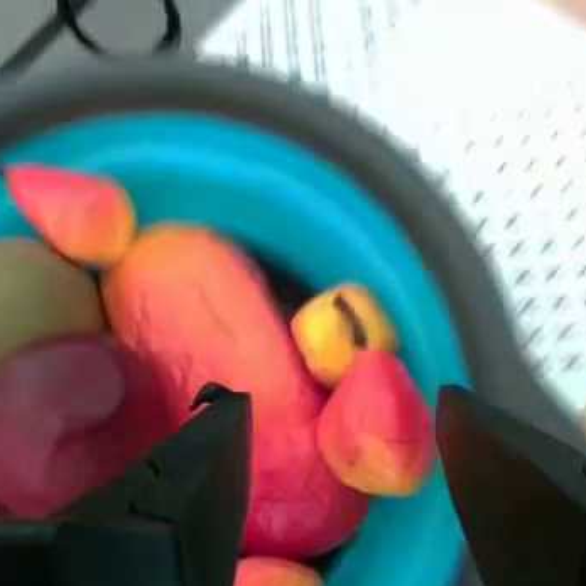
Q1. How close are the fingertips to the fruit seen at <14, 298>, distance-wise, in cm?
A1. About 10.0 cm.

